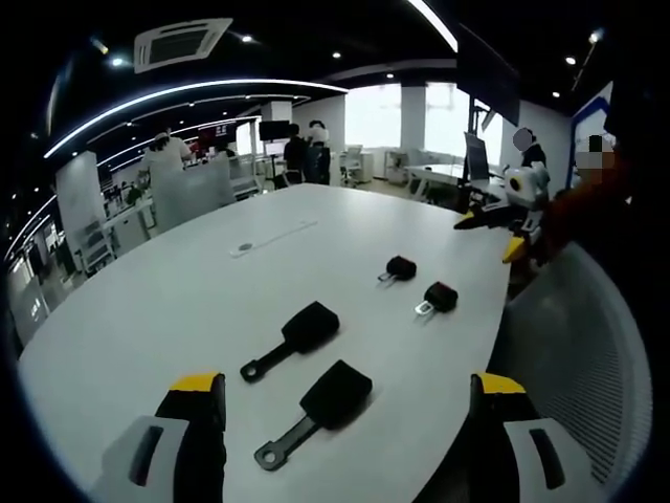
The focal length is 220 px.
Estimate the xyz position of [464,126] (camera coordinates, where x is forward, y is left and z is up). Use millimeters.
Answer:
(3150, -2274, 2671)

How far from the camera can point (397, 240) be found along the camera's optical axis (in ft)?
1.892

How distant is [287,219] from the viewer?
2.391 ft

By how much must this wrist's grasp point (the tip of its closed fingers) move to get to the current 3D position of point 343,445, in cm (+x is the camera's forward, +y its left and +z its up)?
(6.6, 0.4, -13.3)

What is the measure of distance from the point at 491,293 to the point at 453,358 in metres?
0.193

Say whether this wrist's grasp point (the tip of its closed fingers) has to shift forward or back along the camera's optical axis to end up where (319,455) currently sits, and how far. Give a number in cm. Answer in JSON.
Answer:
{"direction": "forward", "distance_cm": 5.6}

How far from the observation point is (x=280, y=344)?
11.90 inches

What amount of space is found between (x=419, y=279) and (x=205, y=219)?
88.5 cm

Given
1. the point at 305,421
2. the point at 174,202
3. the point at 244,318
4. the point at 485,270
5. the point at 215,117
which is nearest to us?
the point at 305,421

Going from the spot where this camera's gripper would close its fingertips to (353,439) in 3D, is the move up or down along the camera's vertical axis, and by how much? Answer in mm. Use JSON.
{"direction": "down", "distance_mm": 129}

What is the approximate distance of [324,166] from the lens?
9.956 ft

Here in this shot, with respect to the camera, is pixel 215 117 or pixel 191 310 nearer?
pixel 191 310

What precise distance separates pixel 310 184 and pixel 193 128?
22.185ft

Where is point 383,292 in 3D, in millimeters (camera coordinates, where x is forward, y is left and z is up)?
(399, -71, -47)

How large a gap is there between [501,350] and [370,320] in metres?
0.230

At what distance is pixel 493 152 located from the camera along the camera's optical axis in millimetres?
2980

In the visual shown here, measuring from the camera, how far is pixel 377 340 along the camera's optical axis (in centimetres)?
31.0

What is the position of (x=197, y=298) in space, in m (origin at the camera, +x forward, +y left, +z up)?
(0.386, 0.306, -0.065)

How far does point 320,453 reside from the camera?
174mm

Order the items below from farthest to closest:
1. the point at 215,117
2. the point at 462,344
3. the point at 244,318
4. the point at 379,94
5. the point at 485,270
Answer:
the point at 215,117
the point at 379,94
the point at 485,270
the point at 244,318
the point at 462,344

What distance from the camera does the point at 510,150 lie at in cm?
272.8

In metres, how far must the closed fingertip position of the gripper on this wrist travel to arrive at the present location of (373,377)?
0.167

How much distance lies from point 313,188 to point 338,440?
3.738 feet

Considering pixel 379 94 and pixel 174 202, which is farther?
pixel 379 94

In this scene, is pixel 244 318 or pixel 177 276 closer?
pixel 244 318

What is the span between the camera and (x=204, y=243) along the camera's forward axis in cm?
60.5

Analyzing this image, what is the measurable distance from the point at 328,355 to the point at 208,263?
0.416 m
